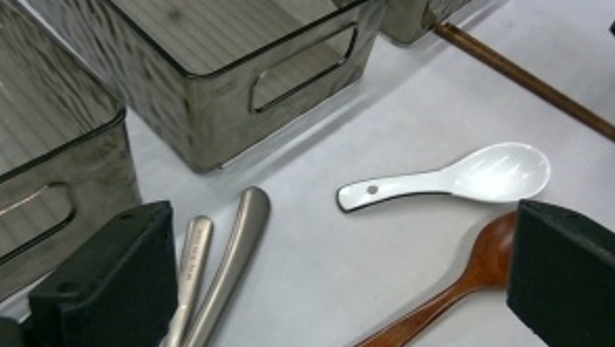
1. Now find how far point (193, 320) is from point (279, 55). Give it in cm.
14 centimeters
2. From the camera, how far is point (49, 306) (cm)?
6 centimeters
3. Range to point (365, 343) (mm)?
218 millimeters
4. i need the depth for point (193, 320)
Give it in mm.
213 millimeters
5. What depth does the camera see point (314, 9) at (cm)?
34 centimeters
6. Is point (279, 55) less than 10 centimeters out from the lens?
No
